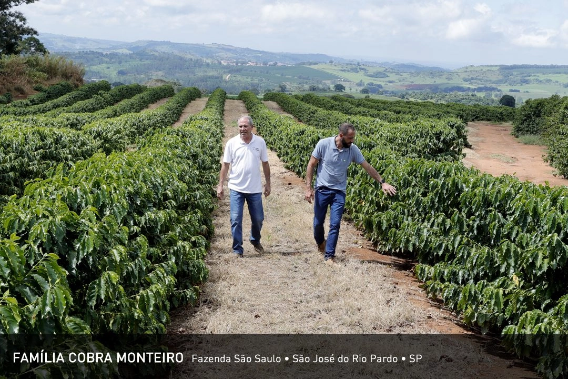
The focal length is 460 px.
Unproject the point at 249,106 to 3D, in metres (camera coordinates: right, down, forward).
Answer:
(-3.07, -7.32, 40.59)

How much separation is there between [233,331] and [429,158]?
11954 mm

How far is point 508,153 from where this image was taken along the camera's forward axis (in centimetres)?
2562

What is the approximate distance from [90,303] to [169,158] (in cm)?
444

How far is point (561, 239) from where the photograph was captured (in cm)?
446

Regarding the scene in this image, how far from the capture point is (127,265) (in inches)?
159

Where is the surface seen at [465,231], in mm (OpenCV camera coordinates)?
(2256, 521, 5754)

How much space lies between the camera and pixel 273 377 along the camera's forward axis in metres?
4.00

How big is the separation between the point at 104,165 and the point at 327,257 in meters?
3.33

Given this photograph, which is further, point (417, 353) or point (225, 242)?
point (225, 242)

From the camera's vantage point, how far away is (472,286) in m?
4.94

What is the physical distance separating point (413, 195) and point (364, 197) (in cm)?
164

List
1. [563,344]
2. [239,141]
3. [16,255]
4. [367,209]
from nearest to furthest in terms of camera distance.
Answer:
[16,255] < [563,344] < [239,141] < [367,209]

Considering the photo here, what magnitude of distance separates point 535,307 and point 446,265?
1411 millimetres

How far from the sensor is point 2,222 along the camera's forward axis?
11.5 feet

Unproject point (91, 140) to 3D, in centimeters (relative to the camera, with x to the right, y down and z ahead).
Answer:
(-541, -137, 1300)

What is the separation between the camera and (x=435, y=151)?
50.6 ft

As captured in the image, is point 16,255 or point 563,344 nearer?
point 16,255

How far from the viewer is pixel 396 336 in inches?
188

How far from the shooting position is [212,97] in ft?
142

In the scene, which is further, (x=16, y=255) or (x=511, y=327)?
(x=511, y=327)

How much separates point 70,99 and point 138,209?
35100 millimetres

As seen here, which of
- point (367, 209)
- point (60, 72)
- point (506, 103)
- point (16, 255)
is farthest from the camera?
point (506, 103)
